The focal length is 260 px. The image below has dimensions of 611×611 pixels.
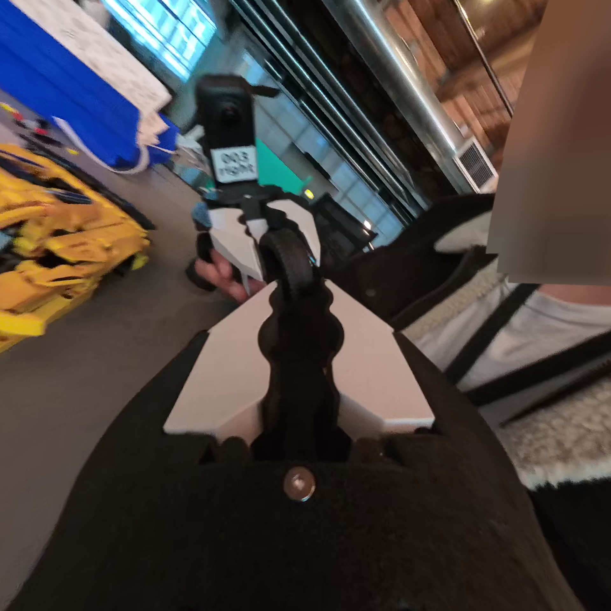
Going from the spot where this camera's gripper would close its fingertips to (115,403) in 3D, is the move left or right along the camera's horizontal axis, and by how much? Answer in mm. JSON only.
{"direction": "left", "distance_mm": 114}

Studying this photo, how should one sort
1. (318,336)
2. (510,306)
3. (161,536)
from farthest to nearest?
(318,336), (510,306), (161,536)

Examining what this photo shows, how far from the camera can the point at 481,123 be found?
366.1cm

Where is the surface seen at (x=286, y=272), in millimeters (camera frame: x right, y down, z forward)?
(-10, -17, 132)

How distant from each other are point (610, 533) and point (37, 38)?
0.705 m

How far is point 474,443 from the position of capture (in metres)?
0.060

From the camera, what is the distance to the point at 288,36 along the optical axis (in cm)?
438.9

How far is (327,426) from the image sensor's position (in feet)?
0.793

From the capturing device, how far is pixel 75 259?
0.153 meters

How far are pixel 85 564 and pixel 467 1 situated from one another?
4307 millimetres

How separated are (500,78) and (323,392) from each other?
149.67 inches

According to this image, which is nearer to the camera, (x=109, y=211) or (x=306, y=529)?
(x=306, y=529)

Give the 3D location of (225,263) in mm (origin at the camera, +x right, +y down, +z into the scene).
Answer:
(-73, -38, 232)

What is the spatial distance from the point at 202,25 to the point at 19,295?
7.457 m

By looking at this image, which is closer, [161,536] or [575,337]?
[161,536]

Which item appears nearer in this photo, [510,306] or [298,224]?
[298,224]

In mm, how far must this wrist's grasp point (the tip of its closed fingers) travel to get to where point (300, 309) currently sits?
226

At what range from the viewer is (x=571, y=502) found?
140 mm

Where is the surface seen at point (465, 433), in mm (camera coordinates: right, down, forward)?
(39, 31, 62)

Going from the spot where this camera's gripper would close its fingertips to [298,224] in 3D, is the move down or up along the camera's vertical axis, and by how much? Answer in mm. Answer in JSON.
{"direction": "up", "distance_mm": 40}

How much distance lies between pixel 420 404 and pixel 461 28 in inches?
175.85

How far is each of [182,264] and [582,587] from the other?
0.417 metres

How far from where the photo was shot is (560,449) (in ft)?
0.477

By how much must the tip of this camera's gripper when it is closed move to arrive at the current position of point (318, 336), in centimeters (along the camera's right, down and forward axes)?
(1.9, 5.9, 21.6)

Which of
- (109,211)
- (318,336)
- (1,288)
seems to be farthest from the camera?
(318,336)

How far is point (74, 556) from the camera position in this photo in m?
0.044

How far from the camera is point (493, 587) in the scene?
0.126 feet
